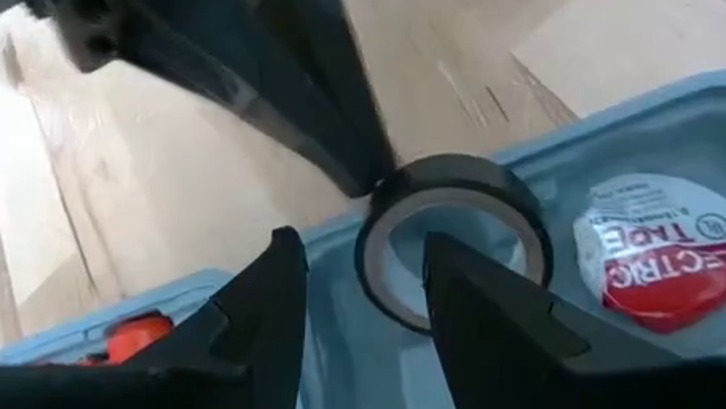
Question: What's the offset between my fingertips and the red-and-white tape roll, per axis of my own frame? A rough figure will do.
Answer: 6 cm to the right / 0 cm up / 0 cm back

